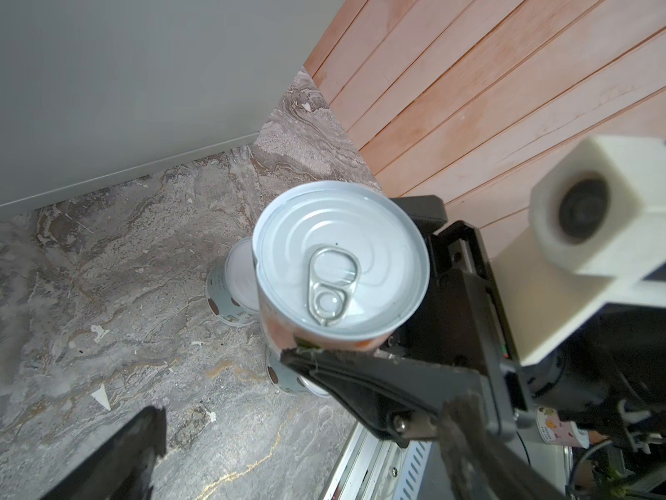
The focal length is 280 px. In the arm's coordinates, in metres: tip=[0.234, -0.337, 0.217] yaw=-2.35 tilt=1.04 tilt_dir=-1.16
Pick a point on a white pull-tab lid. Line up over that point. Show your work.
White pull-tab lid: pixel (339, 259)
Going straight down, the gripper lands at: (168, 413)
Gap right in the picture ≈ 0.017 m
Gap up in the picture ≈ 0.057 m
Picture right, in the arm's axes = (cos(yaw), sin(yaw)) = (cos(-2.35), sin(-2.35)) = (-0.703, -0.711)
Picture up, in the arm's axes = (-sin(yaw), cos(yaw)) = (0.711, -0.703)
Move = gap right × picture right + gap up × picture up = 0.017 × (-0.703, -0.711) + 0.057 × (0.711, -0.703) = (0.029, -0.052) m
New position = tip + move = (0.234, -0.337) + (0.029, -0.052) = (0.263, -0.389) m
Length of the move = √(0.029² + (-0.052)²) = 0.060 m
Already lined up (within 0.02 m)? 0.060 ≥ 0.02, so no
